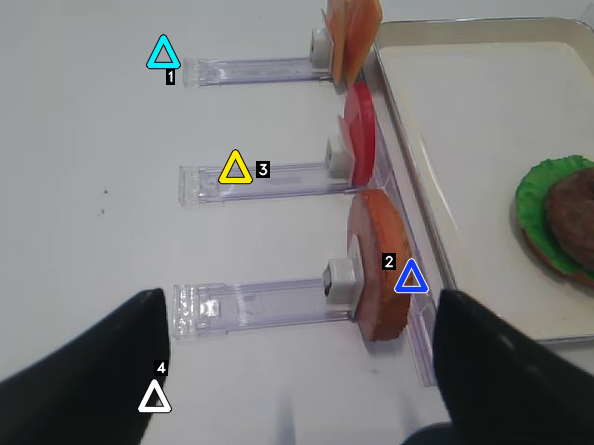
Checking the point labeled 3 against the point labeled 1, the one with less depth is the point labeled 3.
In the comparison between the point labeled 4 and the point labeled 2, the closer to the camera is the point labeled 4.
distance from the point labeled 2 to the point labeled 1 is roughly 38.4 centimetres
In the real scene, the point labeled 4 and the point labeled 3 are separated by 30.8 centimetres, point to point.
